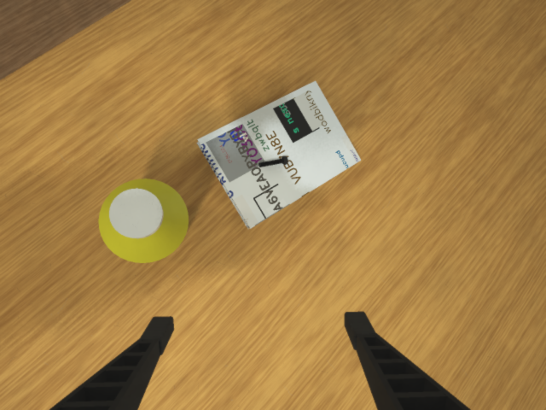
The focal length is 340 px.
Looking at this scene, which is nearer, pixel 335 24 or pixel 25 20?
pixel 335 24

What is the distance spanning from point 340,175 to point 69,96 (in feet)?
1.11

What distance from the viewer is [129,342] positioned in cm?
36.1

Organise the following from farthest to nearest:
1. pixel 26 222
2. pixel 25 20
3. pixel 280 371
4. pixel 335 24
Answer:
1. pixel 25 20
2. pixel 335 24
3. pixel 280 371
4. pixel 26 222

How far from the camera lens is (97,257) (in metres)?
0.36

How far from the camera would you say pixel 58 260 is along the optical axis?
352 mm

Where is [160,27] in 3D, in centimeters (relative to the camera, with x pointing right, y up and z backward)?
(-13.8, 21.7, -41.1)

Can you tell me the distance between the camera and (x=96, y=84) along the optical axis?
383mm

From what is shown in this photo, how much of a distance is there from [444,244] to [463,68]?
28.6 centimetres

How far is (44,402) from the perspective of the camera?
335 mm

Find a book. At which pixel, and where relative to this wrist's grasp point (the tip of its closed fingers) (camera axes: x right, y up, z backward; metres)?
(275, 137), offset (0.009, 0.135, -0.272)

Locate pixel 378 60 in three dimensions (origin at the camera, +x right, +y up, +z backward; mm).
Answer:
(155, 213, -494)

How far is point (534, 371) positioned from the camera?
0.50 m

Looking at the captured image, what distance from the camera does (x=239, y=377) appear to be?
0.39m

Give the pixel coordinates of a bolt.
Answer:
(275, 162)

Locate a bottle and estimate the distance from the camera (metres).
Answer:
(143, 220), 0.203 metres

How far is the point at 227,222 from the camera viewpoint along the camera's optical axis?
40.5 centimetres

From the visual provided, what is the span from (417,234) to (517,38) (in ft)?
1.34

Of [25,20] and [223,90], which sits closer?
[223,90]

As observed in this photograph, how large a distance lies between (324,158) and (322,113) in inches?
2.41
